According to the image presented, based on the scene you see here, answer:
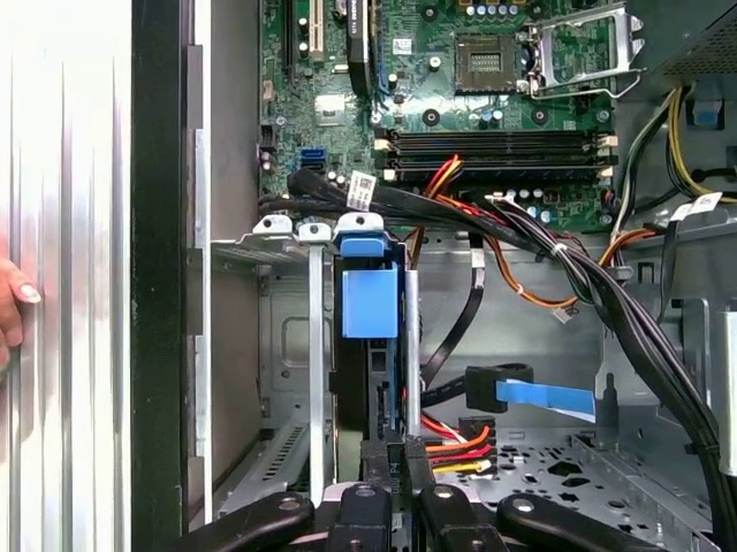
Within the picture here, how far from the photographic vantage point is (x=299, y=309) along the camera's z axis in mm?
329

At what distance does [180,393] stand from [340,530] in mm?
90

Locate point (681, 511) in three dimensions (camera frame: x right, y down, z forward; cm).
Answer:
(14.7, 10.7, 21.0)

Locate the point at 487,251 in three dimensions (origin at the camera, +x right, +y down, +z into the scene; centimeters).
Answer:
(8.7, -2.1, 32.9)

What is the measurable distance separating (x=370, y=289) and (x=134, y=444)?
10.1cm

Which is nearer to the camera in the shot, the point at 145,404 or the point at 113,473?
the point at 145,404

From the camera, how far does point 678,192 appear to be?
12.38 inches

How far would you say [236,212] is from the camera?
0.269 m

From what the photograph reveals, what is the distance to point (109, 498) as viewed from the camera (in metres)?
0.337

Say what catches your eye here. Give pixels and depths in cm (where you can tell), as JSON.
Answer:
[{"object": "disk", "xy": [369, 301], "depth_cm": 17.5}, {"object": "blue flat cable", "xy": [547, 397]}]

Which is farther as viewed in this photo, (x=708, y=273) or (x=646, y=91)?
(x=646, y=91)

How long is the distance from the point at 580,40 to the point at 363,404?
11.47 inches

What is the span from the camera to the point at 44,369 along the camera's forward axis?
0.341 m

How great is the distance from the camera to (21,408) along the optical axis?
13.41 inches

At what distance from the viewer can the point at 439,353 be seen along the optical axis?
0.945ft

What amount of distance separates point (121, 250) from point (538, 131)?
312 mm

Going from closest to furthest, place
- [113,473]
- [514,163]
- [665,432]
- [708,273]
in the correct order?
1. [708,273]
2. [665,432]
3. [514,163]
4. [113,473]

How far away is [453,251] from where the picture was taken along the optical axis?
32.7 cm
